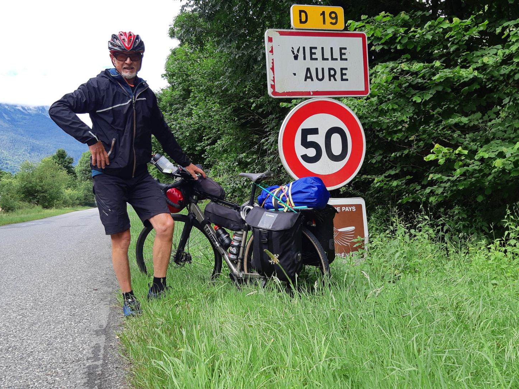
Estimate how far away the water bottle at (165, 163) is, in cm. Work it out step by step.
Edge pixels: (153, 155), (174, 173)
Actual size ≈ 25.6 cm
Size in pixels = √((174 - 153)² + (173 - 155)²) = 28 px
Focal length ≈ 450 px
Depth = focal length · actual size / size in pixels = 450 · 25.6 / 28 = 411.4 cm
